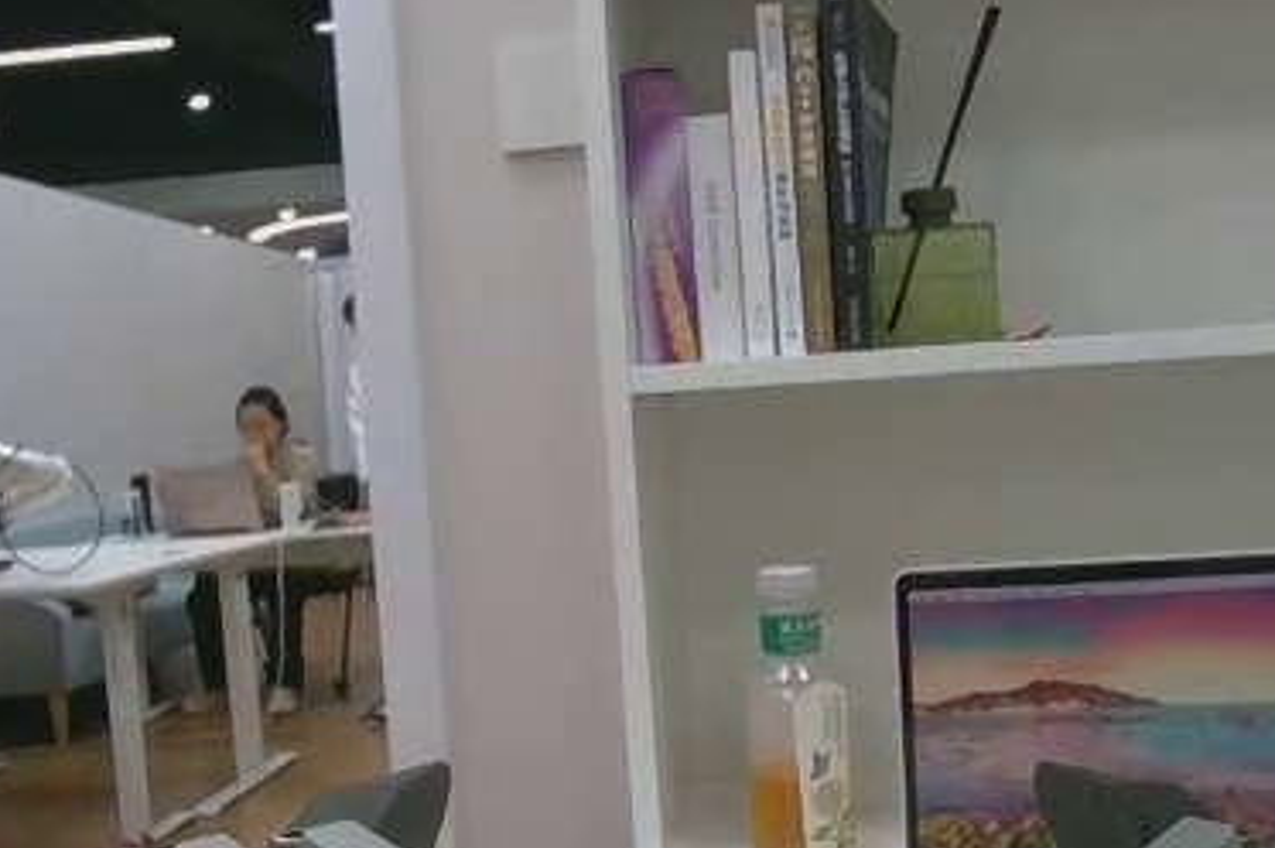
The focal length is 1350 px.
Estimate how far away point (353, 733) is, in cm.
457.6
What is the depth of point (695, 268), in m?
0.934
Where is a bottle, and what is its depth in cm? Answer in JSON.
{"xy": [798, 712], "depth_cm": 88.9}
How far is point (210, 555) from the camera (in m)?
3.934
